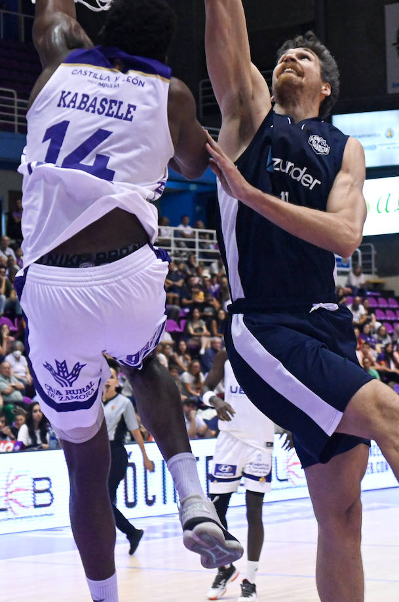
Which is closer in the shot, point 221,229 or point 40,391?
point 40,391

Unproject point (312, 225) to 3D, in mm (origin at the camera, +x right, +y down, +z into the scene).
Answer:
(402, -268, 3973)

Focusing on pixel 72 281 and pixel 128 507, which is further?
pixel 128 507

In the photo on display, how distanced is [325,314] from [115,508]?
22.3 feet

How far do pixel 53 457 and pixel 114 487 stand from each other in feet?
6.59

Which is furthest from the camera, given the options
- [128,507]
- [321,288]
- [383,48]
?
[383,48]

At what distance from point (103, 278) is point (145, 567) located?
23.5 ft

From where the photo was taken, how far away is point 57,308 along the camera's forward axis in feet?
11.8

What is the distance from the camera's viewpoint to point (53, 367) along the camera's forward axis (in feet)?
12.1

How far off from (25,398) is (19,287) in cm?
1086

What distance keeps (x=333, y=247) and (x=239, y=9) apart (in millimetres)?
1056

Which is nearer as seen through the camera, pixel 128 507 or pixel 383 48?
pixel 128 507

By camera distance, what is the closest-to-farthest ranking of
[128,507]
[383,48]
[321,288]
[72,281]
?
[72,281], [321,288], [128,507], [383,48]

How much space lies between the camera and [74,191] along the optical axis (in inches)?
140

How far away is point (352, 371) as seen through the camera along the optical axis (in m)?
3.92

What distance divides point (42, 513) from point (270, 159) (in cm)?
899

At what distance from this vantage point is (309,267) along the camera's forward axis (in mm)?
4297

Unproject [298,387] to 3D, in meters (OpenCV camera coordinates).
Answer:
(0.35, 0.30, 3.96)

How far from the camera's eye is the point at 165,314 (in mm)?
3796

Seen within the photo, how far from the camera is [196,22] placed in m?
29.1

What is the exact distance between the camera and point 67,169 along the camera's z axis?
3.56 m

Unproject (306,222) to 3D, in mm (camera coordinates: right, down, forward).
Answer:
(380, -279, 3961)

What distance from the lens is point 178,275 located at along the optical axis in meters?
20.4
